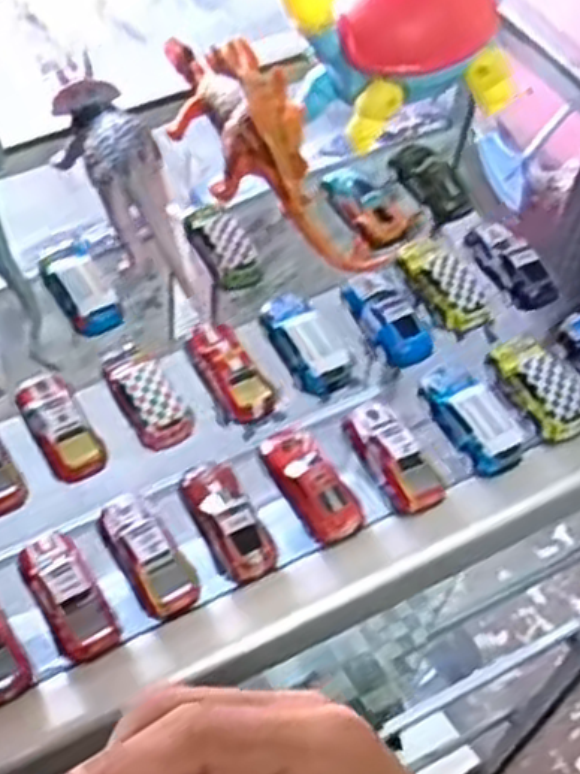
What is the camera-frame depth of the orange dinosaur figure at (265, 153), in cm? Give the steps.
Edge pixels: (214, 46), (344, 272)
Actual size across the line of sight ≈ 15.5 cm
Size in the image = √((344 - 214)² + (272 - 46)²) = 261 px
Focal length ≈ 1030 px
Depth = focal length × actual size / size in the image = 1030 × 15.5 / 261 = 61.2 cm
